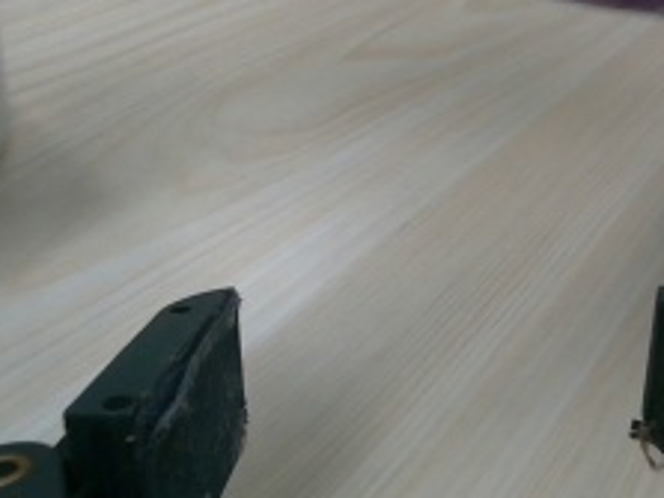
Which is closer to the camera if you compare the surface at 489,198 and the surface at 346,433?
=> Measured from the camera, the closer of the surface at 489,198 and the surface at 346,433 is the surface at 346,433.
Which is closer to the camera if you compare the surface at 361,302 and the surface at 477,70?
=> Measured from the camera, the closer of the surface at 361,302 and the surface at 477,70 is the surface at 361,302.
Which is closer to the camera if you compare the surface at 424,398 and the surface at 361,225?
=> Measured from the camera, the closer of the surface at 424,398 and the surface at 361,225 is the surface at 424,398.
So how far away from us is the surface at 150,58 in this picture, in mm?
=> From the viewpoint of this photo, the surface at 150,58 is 240 millimetres away.
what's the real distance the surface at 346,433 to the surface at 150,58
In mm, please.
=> The direct distance between the surface at 346,433 and the surface at 150,58 works out to 152 millimetres.
